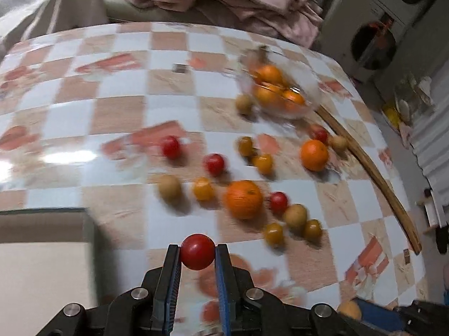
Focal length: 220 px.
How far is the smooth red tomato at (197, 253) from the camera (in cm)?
11.9
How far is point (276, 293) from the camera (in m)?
0.19
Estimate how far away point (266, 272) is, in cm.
19.5
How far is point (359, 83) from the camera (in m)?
1.58
